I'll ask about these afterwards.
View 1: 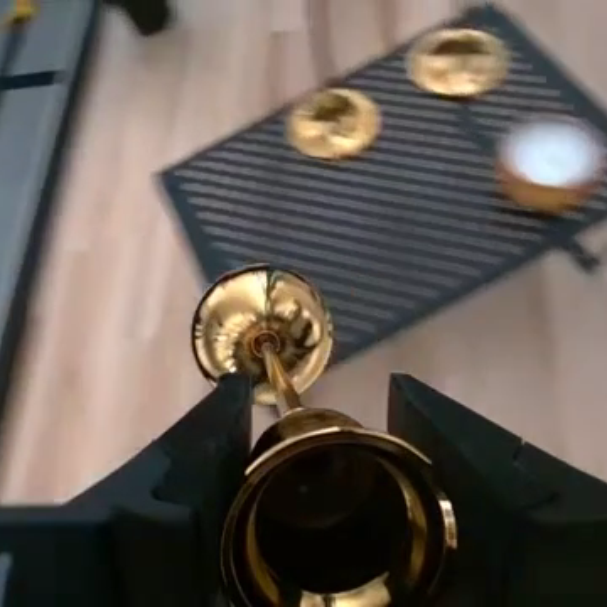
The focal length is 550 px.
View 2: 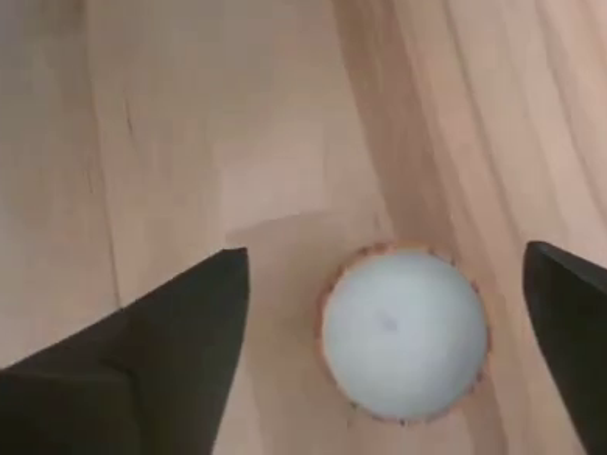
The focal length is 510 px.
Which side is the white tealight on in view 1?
right
